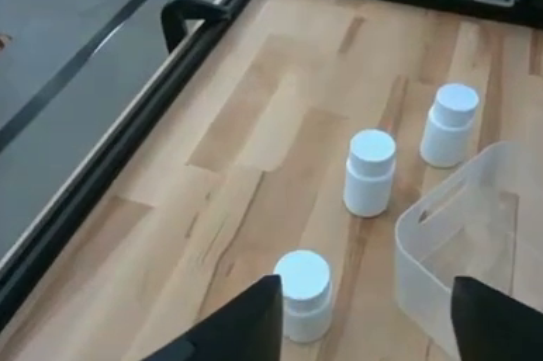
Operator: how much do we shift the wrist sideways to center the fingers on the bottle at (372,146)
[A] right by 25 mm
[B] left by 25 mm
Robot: A
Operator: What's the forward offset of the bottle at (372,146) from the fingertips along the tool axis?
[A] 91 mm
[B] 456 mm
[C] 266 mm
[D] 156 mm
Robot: C
